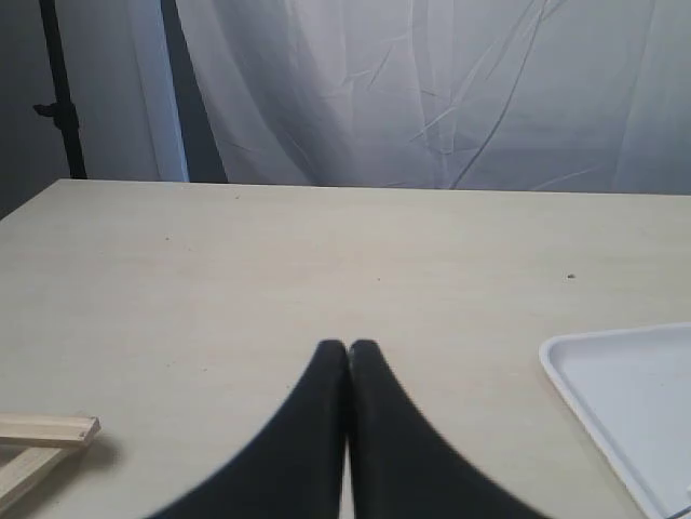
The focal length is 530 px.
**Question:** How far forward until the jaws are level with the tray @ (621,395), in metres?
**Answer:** About 0.210 metres, forward only.

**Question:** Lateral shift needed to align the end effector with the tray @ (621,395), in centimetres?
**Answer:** 19.1 centimetres to the right, roughly.

